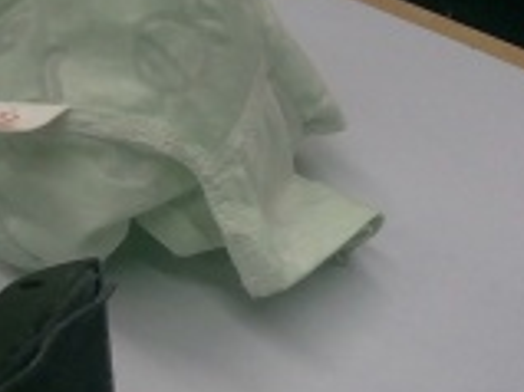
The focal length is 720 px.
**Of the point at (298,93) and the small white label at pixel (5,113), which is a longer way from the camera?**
The point at (298,93).

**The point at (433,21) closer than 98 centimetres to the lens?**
Yep.

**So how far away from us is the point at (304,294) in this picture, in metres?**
0.235 metres.

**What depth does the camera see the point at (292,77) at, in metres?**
0.260 metres.

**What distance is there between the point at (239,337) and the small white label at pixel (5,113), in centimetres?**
9.0 centimetres.

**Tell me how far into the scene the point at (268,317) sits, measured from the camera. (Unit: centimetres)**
22.3 centimetres.

